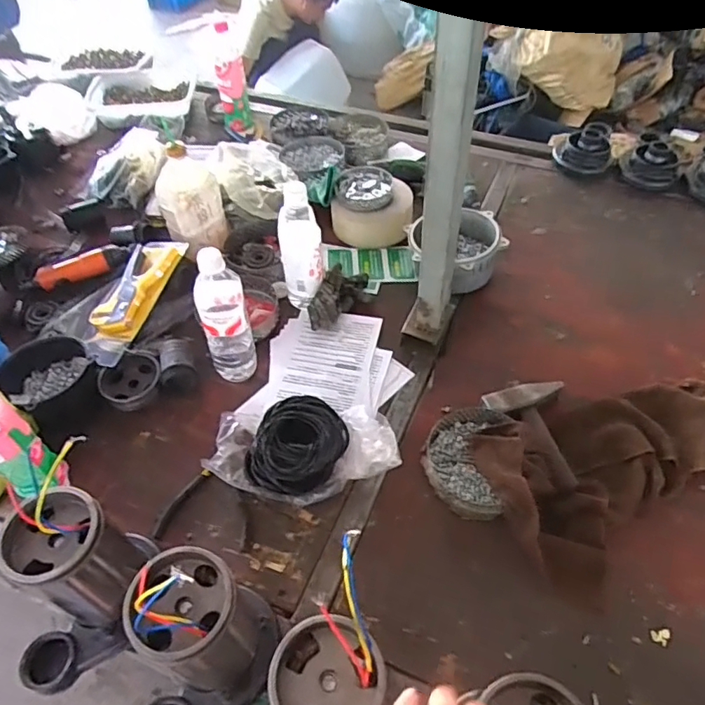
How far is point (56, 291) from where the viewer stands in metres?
0.954

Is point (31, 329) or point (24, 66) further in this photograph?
point (24, 66)

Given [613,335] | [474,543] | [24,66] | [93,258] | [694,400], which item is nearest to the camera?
[474,543]

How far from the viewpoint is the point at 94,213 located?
1.110 metres

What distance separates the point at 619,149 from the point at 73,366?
110.6cm

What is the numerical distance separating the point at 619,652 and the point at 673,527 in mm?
185

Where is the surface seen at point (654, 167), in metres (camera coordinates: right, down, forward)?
(0.612, -0.376, 1.122)

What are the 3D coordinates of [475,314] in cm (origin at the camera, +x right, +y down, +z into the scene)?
(20.8, -6.5, 93.6)

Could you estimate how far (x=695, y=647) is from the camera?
2.006 feet

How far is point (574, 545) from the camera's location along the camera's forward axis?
2.235 ft

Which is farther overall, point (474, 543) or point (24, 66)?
point (24, 66)

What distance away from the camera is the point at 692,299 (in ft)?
3.142

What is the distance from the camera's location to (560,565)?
667 mm

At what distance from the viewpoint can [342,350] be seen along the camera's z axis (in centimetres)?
87.6

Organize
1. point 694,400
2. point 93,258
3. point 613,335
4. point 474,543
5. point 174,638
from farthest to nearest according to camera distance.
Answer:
point 93,258 > point 613,335 > point 694,400 > point 474,543 > point 174,638

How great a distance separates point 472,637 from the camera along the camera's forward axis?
2.032ft

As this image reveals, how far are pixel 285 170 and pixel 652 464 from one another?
786 mm

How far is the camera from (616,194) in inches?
44.52

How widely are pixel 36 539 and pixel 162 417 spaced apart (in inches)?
12.48

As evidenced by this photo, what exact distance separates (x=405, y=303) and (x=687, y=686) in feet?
2.033

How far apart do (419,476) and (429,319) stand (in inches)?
9.36

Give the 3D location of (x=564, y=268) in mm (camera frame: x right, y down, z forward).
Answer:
(376, -150, 982)

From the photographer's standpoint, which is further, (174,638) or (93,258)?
(93,258)
